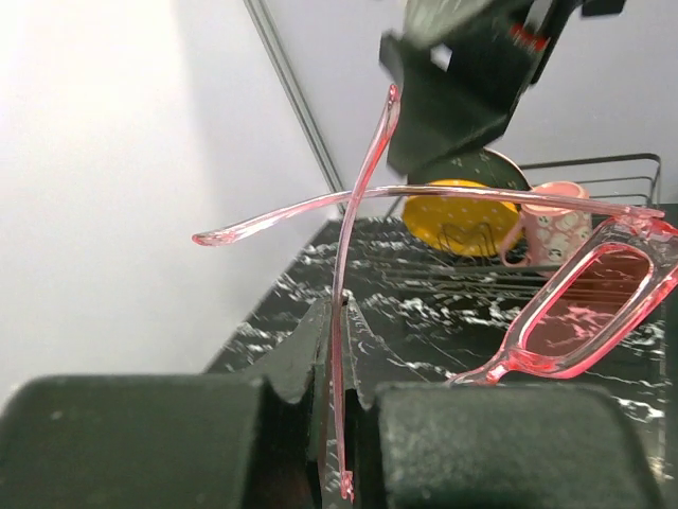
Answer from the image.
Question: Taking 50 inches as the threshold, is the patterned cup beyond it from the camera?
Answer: no

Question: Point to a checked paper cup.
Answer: checked paper cup not visible

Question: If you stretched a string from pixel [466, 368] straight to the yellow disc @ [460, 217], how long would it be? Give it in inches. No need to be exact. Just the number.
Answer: 10

